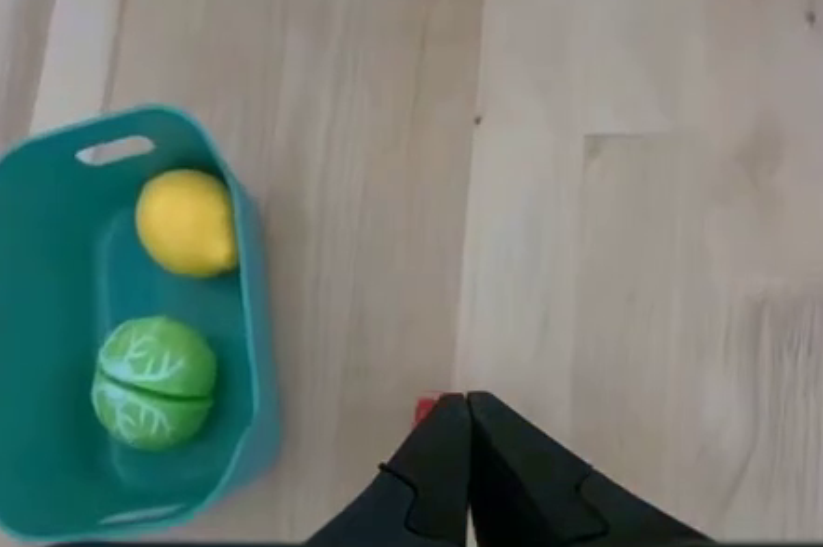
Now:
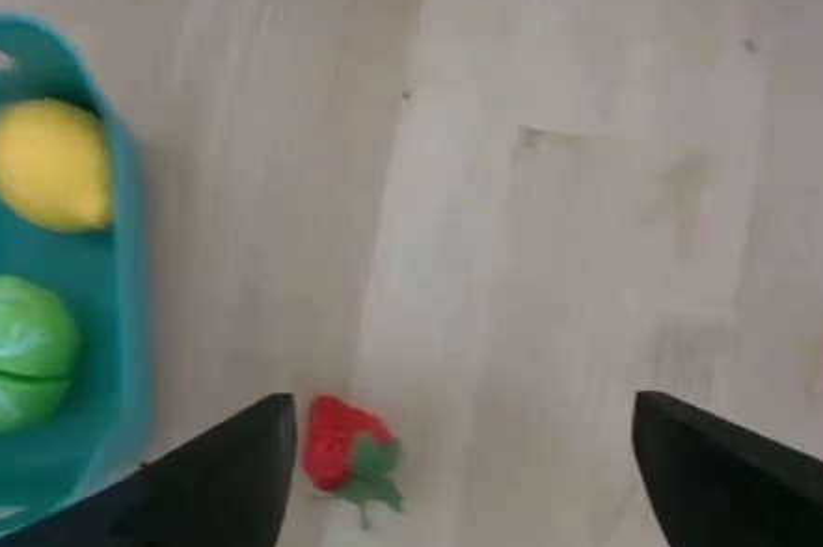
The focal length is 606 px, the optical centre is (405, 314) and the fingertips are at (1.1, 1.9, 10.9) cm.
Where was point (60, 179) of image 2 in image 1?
[194, 232]
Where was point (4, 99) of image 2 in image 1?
[149, 175]
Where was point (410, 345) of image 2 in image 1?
[504, 342]
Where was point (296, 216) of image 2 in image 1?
[390, 243]
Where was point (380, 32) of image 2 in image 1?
[448, 69]
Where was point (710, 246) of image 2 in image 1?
[796, 216]
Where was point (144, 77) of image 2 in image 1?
[254, 142]
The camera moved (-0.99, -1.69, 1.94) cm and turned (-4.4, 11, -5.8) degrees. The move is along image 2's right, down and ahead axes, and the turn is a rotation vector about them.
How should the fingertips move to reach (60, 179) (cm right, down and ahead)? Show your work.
Same point in image 1: (194, 232)
Lens distortion: small
Corrected for the turn = (194, 232) rotated by (4.4, -11, 5.8) degrees = (61, 144)
Shift in y = 144 - 179 = -35 px
Pixels from centre = 144 - 314 = -170 px
Depth = (focal length * move down - pixels from centre * move ahead) / shift = (606 * (-1.69) - (-170) * 1.94) / (-35) = (-1024.14 - (-329.8)) / (-35) = -694.34 / (-35) = 19.8 cm
Right of the camera = (x - centre x) * depth / focal length = (60 - 405) * 19.8 / 606 = -11.3 cm
Down from the camera = (y - centre y) * depth / focal length = (179 - 314) * 19.8 / 606 = -4.4 cm
Offset = (right, down, depth) - fingertips = (-11.3, -4.4, 19.8) - (1.1, 1.9, 10.9) = (-12.4, -6.3, 8.9) cm
Between the fingers? no
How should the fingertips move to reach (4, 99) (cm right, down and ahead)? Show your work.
Same point in image 1: (149, 175)
Lens distortion: small, but the point shifts too little to triangulate reliably
Depth by eye ≈ 21.4 cm
Right of the camera ≈ -14.4 cm
Down from the camera ≈ -7.7 cm
Offset = (right, down, depth) - fingertips = (-14.4, -7.7, 21.4) - (1.1, 1.9, 10.9) = (-15.5, -9.6, 10.5) cm
Between the fingers? no
